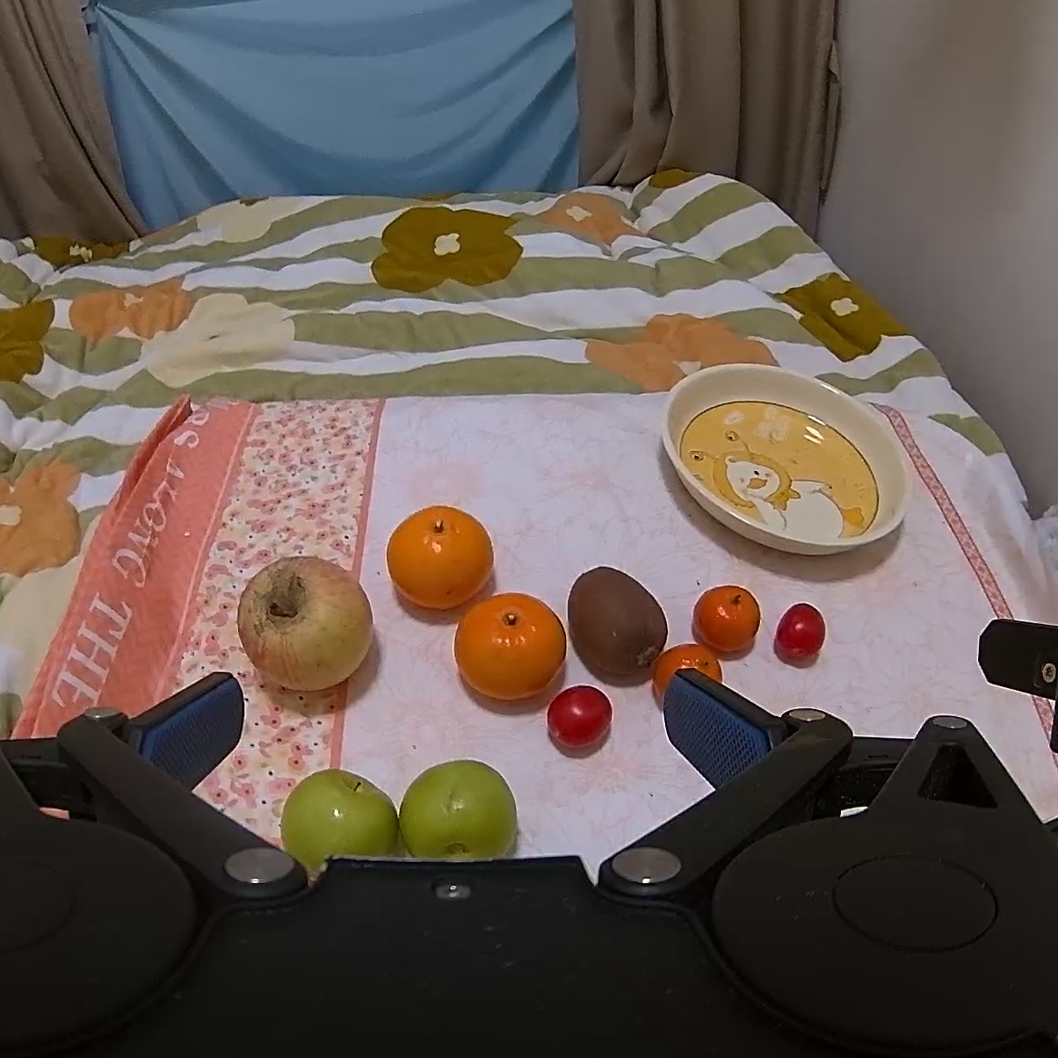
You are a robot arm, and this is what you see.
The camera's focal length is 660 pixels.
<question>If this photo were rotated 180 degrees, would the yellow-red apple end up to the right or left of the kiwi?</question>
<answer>right</answer>
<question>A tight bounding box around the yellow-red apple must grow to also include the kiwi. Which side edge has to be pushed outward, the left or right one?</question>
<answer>right</answer>
